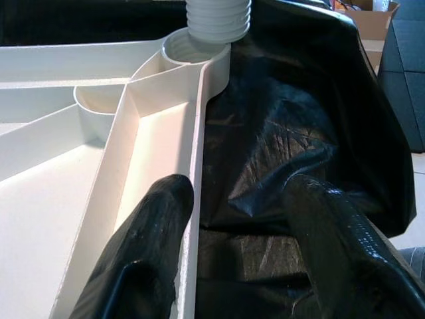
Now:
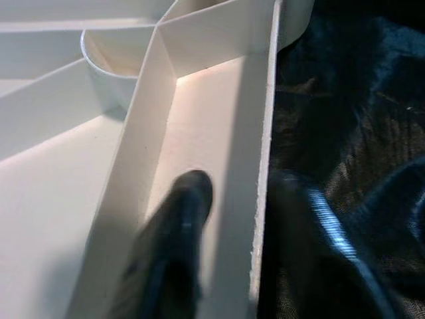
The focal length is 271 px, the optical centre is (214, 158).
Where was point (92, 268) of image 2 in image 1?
[96, 214]
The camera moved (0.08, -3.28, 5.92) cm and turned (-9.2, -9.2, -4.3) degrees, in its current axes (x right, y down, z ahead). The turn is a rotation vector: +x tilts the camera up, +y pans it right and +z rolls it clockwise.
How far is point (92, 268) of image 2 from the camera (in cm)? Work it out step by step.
Match in image 1: (96, 214)
Lens distortion: small
Corrected for the turn = (96, 214) rotated by (9.2, 9.2, 4.3) degrees = (144, 161)
Disparity in y = 161 - 268 = -107 px
Pixels from centre = 161 - 158 = 3 px
Depth = (focal length · move down - pixels from centre · move ahead) / disparity = (271 · (-3.28) - 3 · 5.92) / (-107) = (-888.88 - 17.76) / (-107) = -906.64 / (-107) = 8.5 cm
